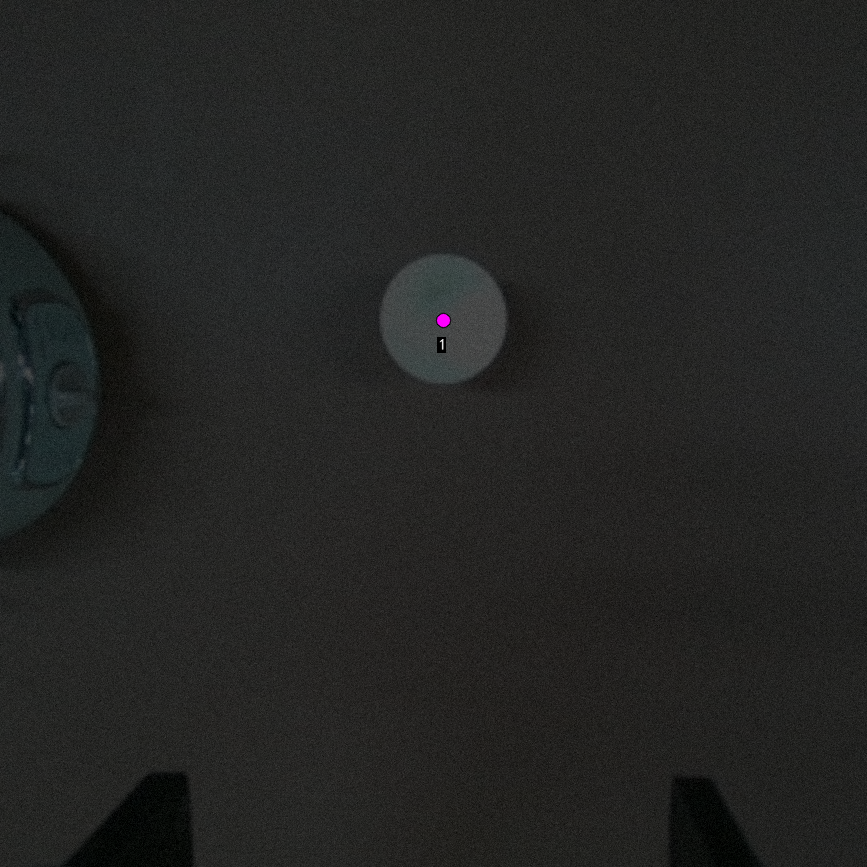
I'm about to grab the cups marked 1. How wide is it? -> 7.7 cm
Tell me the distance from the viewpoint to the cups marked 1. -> 50.7 cm
